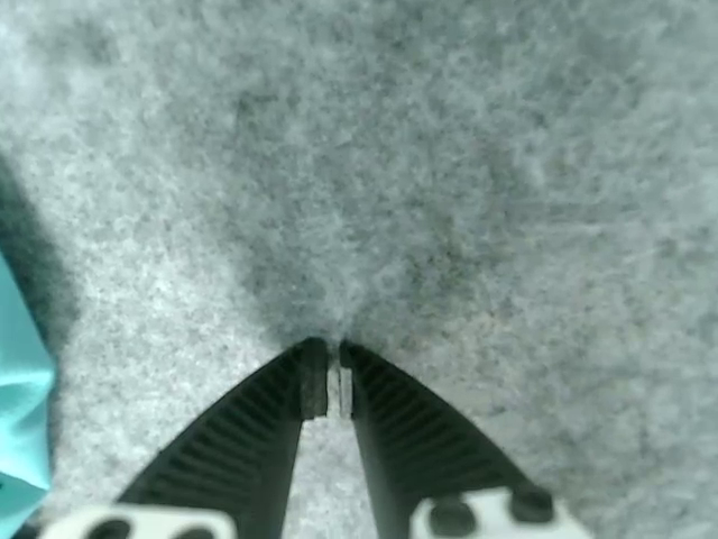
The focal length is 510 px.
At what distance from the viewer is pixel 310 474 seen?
0.516 ft

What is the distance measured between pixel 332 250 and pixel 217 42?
56mm

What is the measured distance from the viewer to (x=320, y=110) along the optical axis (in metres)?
0.121

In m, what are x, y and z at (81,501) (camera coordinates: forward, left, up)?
(0.161, 0.084, -0.074)

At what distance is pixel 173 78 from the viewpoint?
0.378 ft

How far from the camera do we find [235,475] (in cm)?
8.7

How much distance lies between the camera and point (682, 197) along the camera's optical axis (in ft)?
0.416

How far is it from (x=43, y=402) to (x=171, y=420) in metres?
0.034

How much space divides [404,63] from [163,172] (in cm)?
6.3

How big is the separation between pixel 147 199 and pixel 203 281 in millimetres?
25

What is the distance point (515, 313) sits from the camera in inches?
5.44

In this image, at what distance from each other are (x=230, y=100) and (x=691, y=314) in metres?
0.131

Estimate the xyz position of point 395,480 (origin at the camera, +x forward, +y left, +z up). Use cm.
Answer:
(8.8, -0.8, -3.7)

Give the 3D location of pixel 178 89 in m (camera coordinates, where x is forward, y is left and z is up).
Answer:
(0.116, 0.038, 0.040)

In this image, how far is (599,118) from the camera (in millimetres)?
121

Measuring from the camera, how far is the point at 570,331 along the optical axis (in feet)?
0.457

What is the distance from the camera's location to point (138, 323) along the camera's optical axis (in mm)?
141

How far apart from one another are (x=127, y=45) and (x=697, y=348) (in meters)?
0.163
